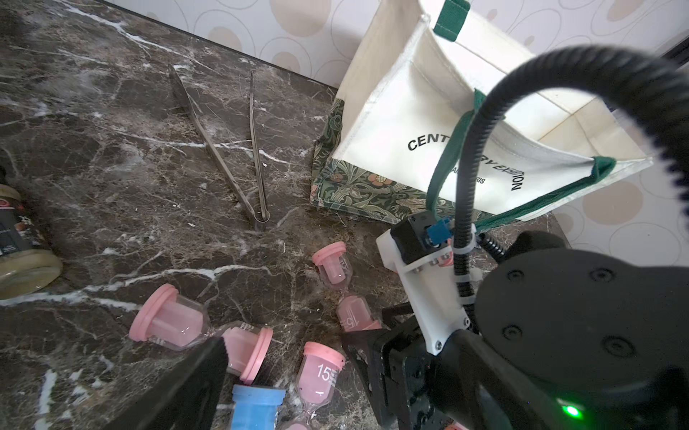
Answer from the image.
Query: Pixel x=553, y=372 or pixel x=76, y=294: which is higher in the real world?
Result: Pixel x=553, y=372.
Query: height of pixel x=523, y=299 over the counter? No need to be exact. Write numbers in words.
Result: Two hundred thirteen millimetres.
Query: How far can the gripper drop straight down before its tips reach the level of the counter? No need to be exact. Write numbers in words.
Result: One hundred eighty millimetres.
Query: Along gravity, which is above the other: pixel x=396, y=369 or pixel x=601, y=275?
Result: Pixel x=601, y=275.
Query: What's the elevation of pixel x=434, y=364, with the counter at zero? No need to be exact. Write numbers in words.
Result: One hundred twenty-three millimetres.
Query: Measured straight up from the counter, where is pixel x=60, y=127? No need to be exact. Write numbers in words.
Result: Zero millimetres.
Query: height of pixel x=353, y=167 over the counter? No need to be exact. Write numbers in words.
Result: Eighty millimetres.
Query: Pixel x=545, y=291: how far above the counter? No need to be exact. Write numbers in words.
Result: Two hundred twenty millimetres.
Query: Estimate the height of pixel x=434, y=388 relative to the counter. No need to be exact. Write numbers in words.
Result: One hundred eighteen millimetres.
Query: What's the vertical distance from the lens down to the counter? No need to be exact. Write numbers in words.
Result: Two hundred seventy-nine millimetres.
